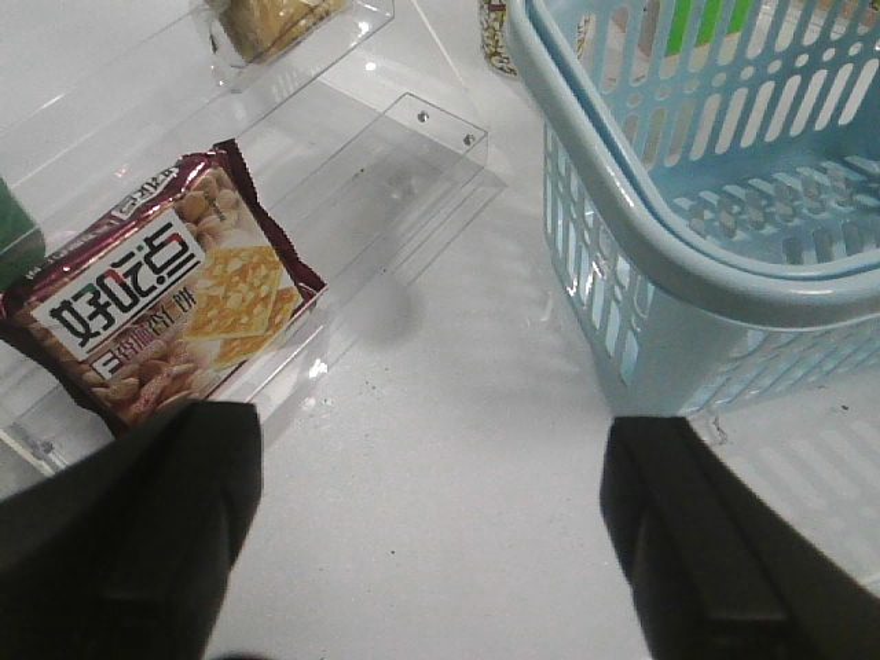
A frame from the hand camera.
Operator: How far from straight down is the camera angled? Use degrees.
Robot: 32
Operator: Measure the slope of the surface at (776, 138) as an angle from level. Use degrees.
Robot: 82
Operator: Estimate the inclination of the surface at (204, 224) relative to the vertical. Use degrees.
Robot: 18
